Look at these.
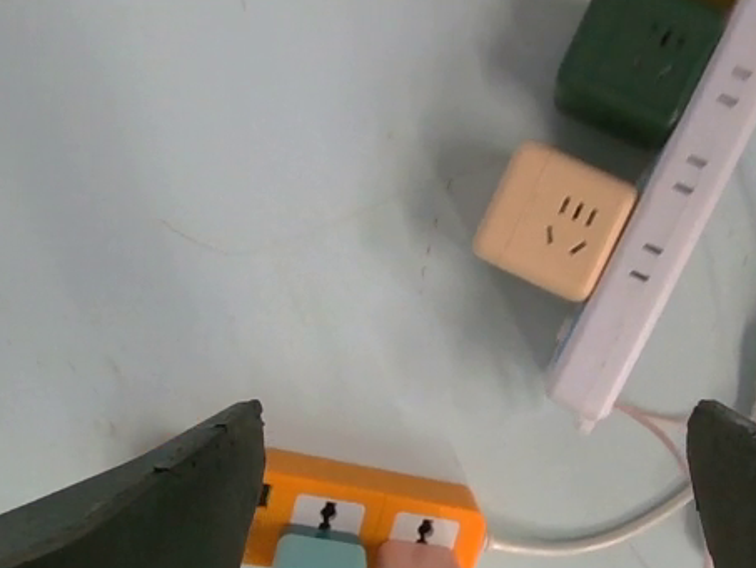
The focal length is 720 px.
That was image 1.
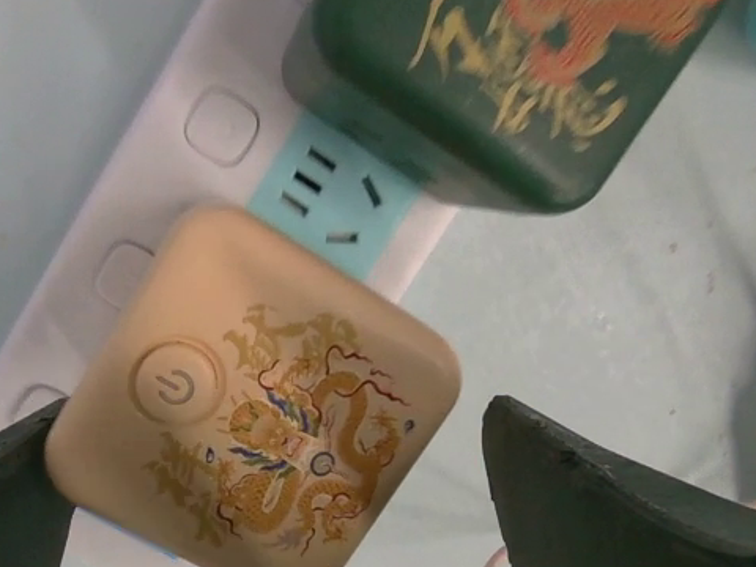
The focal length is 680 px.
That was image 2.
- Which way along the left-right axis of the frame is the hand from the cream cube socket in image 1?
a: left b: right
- a: left
